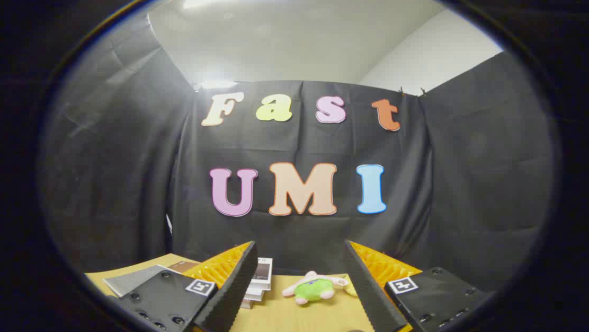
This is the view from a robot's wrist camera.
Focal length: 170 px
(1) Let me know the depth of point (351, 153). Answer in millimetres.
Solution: Roughly 982 mm
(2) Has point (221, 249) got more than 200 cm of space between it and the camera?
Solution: No
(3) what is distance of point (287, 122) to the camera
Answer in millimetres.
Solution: Roughly 1066 mm
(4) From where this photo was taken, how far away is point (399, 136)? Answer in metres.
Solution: Roughly 0.992 m
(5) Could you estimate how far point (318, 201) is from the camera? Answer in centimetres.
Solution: Roughly 91.3 cm
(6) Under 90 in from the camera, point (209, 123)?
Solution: Yes
